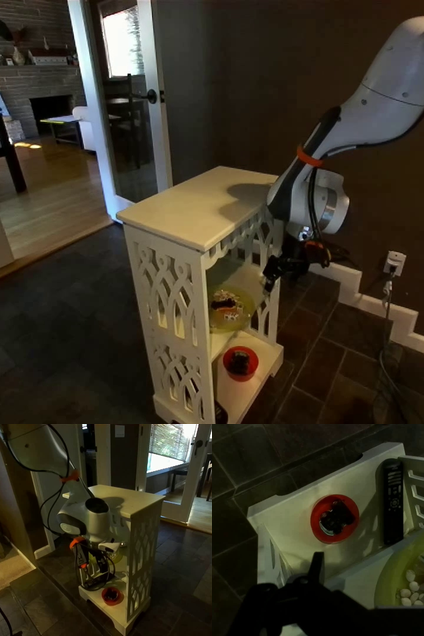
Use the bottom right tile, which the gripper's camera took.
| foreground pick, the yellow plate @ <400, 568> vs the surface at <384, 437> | The yellow plate @ <400, 568> |
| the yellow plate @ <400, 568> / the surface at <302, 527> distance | 32.9 cm |
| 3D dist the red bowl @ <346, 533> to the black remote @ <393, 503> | 14.8 cm |
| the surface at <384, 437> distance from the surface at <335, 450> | 14.4 cm |
